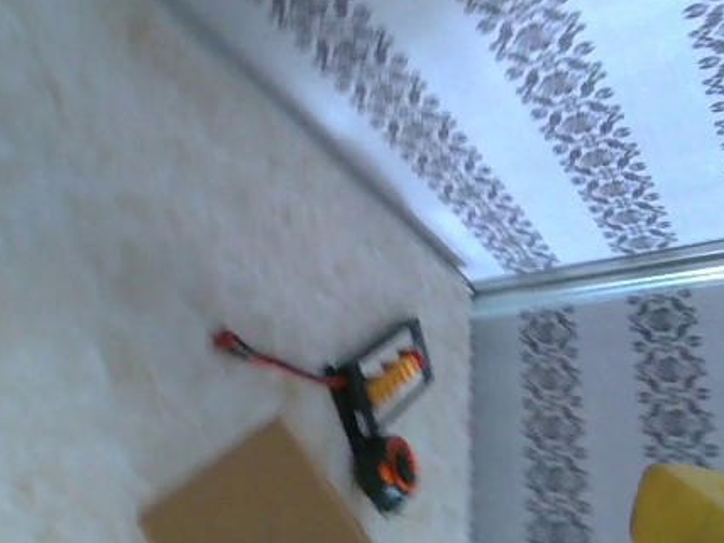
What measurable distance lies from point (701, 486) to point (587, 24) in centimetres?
49.2

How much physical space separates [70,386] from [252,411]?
0.152 meters

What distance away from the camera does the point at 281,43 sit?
0.538 meters

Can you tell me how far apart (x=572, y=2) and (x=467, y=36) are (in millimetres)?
79

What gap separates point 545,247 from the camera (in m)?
0.822

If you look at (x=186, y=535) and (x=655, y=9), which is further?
(x=655, y=9)

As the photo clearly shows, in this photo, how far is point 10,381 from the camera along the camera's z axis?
322mm

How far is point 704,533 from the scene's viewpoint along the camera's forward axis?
84mm

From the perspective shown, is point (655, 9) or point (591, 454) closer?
point (655, 9)

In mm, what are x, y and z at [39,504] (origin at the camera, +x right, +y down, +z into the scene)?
(-163, 118, 325)

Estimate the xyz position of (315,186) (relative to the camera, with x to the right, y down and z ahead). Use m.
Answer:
(-0.042, -0.076, 0.594)

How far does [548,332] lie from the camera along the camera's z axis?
34.38 inches

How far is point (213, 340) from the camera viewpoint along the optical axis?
0.451 m

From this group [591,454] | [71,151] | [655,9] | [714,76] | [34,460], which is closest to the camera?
[34,460]

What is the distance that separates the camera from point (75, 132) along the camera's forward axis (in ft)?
1.245

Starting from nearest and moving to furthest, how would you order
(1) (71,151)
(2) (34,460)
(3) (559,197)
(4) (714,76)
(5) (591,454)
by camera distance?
(2) (34,460) < (1) (71,151) < (4) (714,76) < (3) (559,197) < (5) (591,454)

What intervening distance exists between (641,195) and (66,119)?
572 millimetres

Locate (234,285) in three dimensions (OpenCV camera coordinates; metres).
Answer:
(-0.093, 0.010, 0.480)

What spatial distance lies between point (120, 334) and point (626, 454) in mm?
602

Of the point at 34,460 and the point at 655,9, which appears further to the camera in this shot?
the point at 655,9

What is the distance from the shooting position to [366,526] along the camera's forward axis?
0.573m

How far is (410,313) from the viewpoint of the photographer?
2.335ft

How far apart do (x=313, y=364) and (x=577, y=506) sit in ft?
1.320
